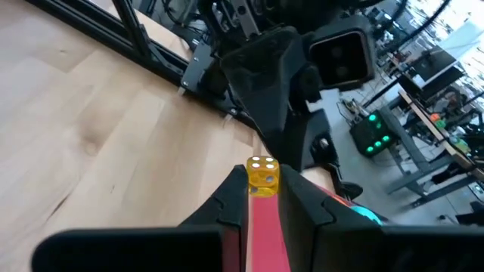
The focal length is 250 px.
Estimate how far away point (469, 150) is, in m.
2.726
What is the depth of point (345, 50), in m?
0.184
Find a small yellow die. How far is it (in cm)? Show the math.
Pixel: (262, 165)
Edges: (262, 156), (262, 196)
Size in pixels = 196 - 156 = 40 px
Physical size: about 1.7 cm
Distance from the camera = focal length * physical size / size in pixels = 250 * 1.7 / 40 = 10.6 cm
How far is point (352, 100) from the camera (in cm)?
431.9
